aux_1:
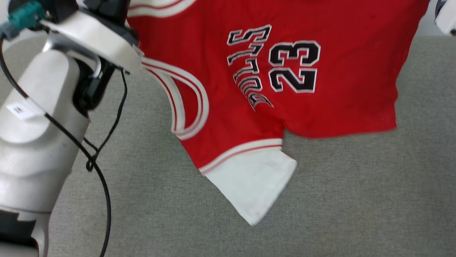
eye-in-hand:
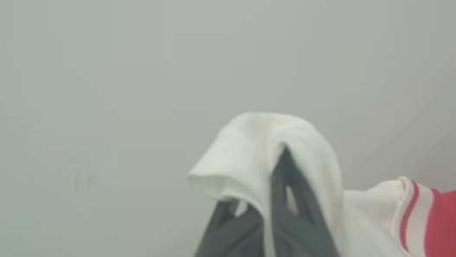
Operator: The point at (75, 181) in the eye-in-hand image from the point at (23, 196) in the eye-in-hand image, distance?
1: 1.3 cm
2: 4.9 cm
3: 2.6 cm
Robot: 2: 4.9 cm
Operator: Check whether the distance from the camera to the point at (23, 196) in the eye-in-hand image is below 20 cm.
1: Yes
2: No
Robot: 2: No
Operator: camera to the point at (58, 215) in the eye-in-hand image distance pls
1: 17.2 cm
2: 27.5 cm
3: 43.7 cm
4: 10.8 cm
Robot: 3: 43.7 cm
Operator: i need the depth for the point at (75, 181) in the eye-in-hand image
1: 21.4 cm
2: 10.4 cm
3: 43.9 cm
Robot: 3: 43.9 cm
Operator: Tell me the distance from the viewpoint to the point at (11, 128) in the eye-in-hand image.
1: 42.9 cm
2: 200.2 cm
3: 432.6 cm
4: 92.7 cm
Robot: 1: 42.9 cm
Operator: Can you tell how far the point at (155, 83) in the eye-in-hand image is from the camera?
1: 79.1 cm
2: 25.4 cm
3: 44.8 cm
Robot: 3: 44.8 cm
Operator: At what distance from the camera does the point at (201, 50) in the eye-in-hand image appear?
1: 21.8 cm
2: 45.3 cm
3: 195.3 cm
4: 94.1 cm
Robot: 2: 45.3 cm
